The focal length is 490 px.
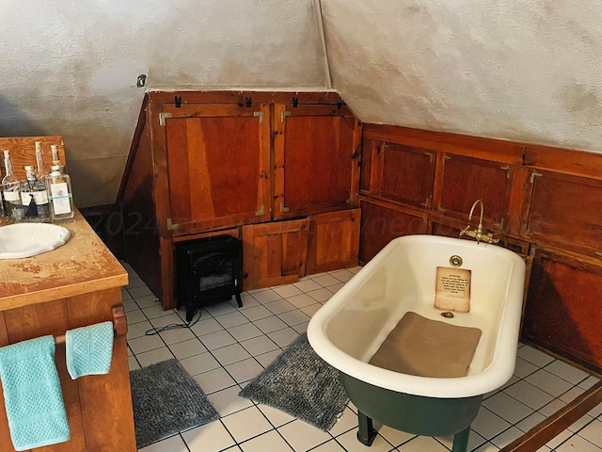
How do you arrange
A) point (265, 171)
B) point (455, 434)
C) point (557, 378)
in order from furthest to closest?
1. point (265, 171)
2. point (557, 378)
3. point (455, 434)

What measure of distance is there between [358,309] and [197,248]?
1289mm

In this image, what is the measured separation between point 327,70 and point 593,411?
2585 mm

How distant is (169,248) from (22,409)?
73.1 inches

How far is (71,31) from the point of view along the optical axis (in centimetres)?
231

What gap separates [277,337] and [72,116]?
1.82 m

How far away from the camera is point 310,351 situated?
9.43 ft

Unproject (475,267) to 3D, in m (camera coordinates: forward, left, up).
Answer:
(2.97, -1.06, -0.25)

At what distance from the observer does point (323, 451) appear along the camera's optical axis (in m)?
2.13

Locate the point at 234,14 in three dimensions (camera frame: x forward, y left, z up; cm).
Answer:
(258, 35, 111)

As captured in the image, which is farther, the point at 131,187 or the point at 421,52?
the point at 131,187

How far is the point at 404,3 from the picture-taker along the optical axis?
7.39 ft

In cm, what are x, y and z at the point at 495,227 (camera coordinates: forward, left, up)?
(310, -123, -1)

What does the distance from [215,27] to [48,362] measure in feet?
6.15

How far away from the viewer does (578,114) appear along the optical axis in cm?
230

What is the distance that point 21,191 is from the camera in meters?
2.21

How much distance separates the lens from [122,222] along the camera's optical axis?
4.05 meters

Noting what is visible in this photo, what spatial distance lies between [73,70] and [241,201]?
1.42 m

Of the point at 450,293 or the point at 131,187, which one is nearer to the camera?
the point at 450,293

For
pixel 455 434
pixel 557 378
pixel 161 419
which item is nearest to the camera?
pixel 455 434

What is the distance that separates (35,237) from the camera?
2.13 meters

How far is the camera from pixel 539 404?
2473mm
